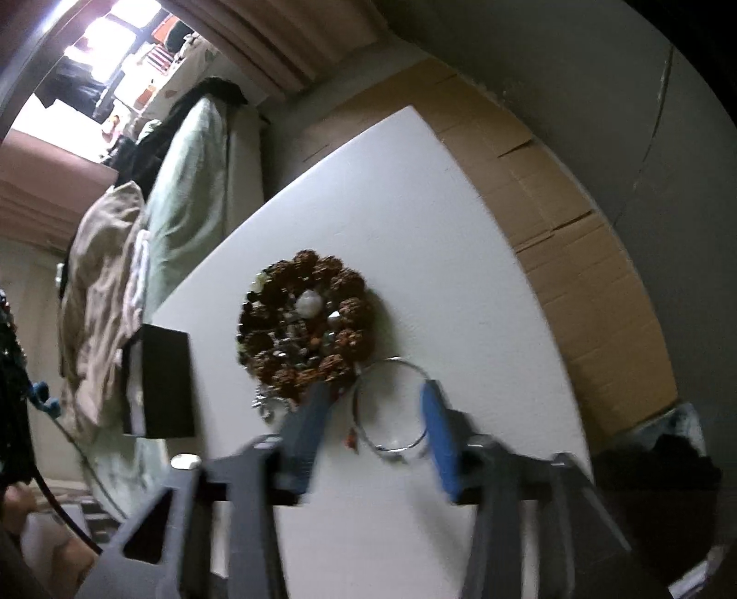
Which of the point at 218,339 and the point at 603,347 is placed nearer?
the point at 218,339

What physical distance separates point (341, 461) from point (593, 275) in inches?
22.75

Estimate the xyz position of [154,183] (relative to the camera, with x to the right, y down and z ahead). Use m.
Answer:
(-0.671, -0.412, 0.609)

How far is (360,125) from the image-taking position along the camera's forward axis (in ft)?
2.75

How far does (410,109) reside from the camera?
17.6 centimetres

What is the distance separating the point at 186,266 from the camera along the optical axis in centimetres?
45.5

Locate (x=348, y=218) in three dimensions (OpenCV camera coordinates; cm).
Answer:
(-1.6, -6.7, 18.4)

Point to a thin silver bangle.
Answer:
(389, 406)

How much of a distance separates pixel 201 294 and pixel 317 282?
0.18 metres

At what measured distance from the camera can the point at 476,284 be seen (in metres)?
0.14

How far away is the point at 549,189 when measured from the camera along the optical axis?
1.689ft

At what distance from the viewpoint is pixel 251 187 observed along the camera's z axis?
2.543 feet

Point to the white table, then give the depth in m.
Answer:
(415,231), 0.157 m

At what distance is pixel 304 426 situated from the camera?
0.281ft

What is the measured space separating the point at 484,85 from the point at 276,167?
84.8 centimetres

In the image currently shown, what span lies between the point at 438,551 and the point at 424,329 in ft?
0.41

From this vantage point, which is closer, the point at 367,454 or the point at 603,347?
the point at 367,454

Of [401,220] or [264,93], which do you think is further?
[264,93]

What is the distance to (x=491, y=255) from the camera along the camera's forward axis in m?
0.13
